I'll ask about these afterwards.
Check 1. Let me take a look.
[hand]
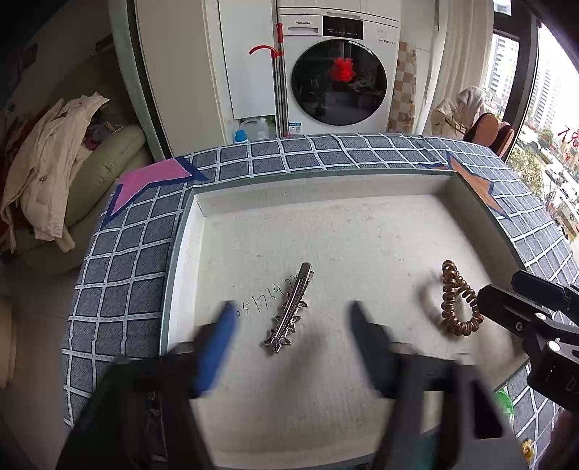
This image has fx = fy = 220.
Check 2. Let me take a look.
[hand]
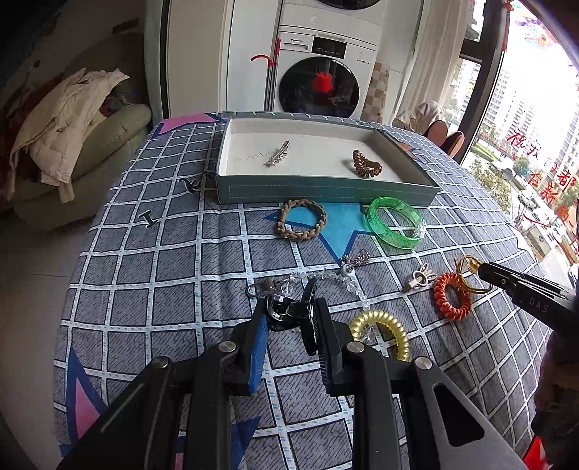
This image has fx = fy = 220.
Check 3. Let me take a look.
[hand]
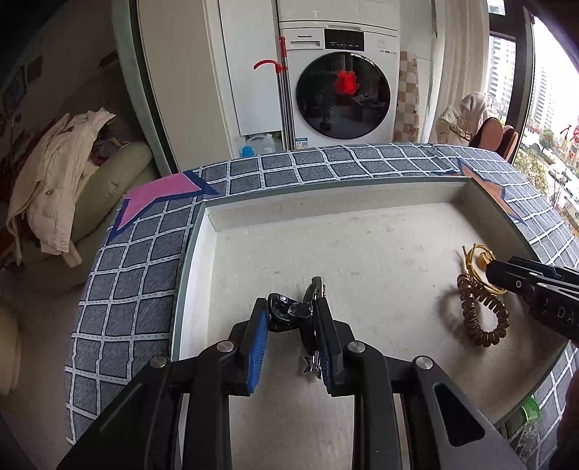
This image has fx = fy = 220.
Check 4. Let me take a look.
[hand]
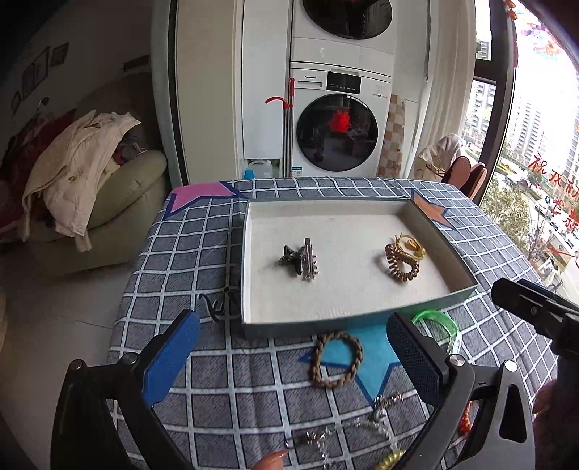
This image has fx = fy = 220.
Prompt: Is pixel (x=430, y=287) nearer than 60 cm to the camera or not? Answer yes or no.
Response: yes

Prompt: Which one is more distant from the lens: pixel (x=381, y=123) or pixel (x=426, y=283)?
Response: pixel (x=381, y=123)

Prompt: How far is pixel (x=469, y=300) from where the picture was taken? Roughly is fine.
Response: 24 cm.

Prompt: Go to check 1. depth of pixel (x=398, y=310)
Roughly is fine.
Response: Around 15 cm.

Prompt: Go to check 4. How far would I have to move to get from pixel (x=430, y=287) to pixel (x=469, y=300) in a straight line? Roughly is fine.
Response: ~7 cm

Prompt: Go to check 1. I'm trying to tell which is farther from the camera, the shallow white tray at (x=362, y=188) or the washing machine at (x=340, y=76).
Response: The washing machine.

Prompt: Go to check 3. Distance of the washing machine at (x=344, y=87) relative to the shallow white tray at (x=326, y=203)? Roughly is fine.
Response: roughly 104 cm

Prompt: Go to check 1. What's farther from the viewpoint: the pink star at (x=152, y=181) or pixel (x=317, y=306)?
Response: The pink star at (x=152, y=181) lies farther out.

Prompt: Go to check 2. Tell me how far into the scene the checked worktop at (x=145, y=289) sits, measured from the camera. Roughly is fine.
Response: Close to 16 cm.

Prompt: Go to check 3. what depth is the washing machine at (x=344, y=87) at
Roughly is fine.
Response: It's roughly 88 cm from the lens.

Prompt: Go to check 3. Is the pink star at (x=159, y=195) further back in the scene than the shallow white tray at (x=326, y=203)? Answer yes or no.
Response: yes

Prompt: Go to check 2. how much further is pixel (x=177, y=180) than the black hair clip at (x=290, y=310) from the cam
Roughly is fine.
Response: By about 13 cm.

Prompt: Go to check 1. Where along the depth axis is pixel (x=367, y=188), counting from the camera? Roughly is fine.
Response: 21 cm, roughly.

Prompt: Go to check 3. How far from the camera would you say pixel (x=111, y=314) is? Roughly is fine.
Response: Approximately 15 cm.

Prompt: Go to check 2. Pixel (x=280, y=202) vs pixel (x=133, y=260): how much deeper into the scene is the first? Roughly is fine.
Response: About 7 cm.

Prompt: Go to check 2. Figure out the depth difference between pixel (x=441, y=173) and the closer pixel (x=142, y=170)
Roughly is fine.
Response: It's 13 cm farther away.

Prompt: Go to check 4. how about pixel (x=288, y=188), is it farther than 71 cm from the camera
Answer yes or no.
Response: no

